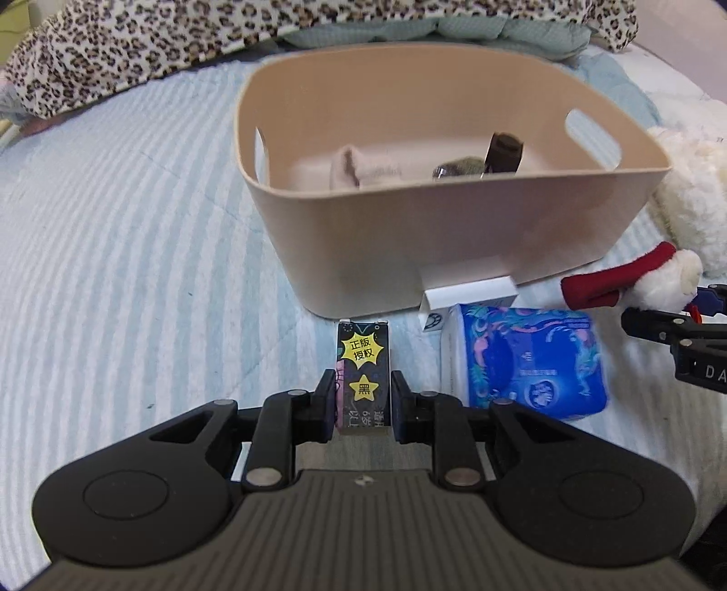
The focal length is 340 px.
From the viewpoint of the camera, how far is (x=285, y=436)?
0.075 meters

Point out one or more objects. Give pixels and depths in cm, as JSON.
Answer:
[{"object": "bed", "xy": [113, 227], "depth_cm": 25.6}, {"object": "white carton", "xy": [468, 293], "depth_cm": 19.5}, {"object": "blue tissue pack", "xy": [527, 359], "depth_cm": 16.5}, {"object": "beige bin", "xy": [454, 236], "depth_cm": 15.5}]

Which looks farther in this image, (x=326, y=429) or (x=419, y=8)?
(x=419, y=8)

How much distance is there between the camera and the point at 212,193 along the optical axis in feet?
0.909

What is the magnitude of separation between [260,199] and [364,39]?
1.874 feet

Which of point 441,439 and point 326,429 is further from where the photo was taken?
point 326,429

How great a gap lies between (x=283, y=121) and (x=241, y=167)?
0.159 metres

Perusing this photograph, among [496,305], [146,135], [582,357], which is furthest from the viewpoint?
[146,135]

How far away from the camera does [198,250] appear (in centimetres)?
24.3

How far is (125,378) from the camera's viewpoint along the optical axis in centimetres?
18.7

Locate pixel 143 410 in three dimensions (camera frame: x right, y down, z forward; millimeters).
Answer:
(-144, 74, 178)

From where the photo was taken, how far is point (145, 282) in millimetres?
227

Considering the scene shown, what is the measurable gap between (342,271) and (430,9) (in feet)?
1.886

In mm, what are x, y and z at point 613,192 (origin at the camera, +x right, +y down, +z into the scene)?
(144, -60, 151)

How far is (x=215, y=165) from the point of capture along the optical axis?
300 mm

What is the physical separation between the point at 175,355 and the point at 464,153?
31.6 centimetres

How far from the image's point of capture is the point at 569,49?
51.0cm

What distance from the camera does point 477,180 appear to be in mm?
124
